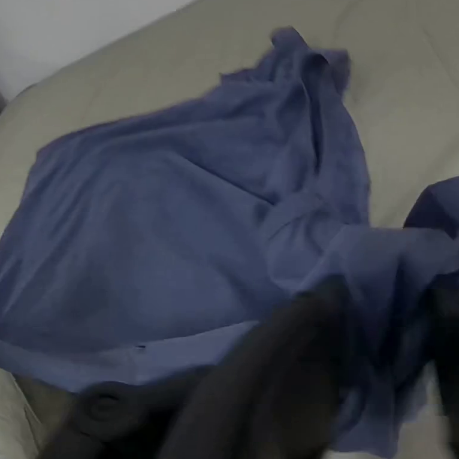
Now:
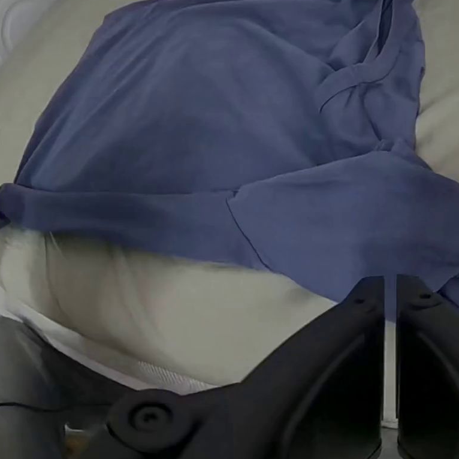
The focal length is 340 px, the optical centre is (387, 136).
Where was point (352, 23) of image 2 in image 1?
[281, 140]
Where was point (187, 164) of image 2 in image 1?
[141, 333]
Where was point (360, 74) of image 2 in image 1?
[301, 204]
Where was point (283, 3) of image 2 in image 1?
[207, 126]
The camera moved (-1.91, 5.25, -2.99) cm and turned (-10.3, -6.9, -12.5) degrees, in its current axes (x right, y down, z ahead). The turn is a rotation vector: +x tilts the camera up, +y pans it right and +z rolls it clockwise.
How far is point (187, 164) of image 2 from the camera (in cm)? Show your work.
Same point in image 1: (141, 333)
Lens distortion: too large to triangulate
Estimated depth ≈ 28.2 cm
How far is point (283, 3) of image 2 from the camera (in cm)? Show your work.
Same point in image 1: (207, 126)
Lens distortion: too large to triangulate
Estimated depth ≈ 40.0 cm
